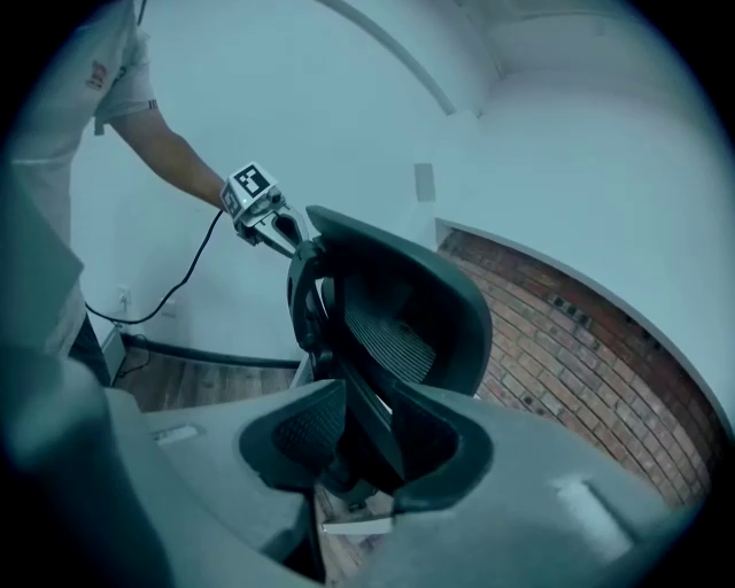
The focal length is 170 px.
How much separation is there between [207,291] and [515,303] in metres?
1.607

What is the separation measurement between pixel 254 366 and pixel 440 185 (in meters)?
1.778

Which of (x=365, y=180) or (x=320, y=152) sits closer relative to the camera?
(x=320, y=152)

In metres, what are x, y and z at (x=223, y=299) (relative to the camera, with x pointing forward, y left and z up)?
(0.818, 0.824, -0.033)

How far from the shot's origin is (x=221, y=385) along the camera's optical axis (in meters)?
0.837

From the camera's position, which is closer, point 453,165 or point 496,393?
point 496,393

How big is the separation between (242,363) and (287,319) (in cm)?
50.5

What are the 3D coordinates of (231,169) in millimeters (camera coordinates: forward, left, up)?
(551, 608, 551)

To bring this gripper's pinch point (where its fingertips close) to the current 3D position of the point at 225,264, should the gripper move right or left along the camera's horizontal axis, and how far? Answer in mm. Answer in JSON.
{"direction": "left", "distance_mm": 733}

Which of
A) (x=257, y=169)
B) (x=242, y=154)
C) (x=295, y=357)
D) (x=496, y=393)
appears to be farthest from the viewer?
(x=295, y=357)

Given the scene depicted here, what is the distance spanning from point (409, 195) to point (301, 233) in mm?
965

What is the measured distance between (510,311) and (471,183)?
30.08 inches

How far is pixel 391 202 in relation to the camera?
1.005 meters

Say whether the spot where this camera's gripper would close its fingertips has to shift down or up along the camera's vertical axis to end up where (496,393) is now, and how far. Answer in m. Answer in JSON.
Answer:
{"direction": "down", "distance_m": 0.433}

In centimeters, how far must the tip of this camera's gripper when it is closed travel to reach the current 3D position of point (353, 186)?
98.4

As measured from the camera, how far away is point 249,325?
3.199 feet

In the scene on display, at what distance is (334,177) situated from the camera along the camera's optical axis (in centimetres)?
78.9

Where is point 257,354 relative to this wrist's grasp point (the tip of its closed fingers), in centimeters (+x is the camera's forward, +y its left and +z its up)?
(99.7, 79.9, -39.1)

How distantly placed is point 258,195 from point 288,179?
2.021ft

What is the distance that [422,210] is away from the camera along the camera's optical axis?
1.028 metres

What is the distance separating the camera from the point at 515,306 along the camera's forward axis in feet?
2.307

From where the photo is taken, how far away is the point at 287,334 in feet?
3.765

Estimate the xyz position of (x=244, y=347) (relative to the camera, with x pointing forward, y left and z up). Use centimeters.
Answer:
(102.3, 86.0, -37.4)

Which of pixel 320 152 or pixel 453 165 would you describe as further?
pixel 453 165

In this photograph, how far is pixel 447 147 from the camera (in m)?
0.883

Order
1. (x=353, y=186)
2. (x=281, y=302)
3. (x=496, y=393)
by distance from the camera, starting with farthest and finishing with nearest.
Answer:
(x=281, y=302) → (x=353, y=186) → (x=496, y=393)

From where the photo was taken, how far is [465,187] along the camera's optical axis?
868 millimetres
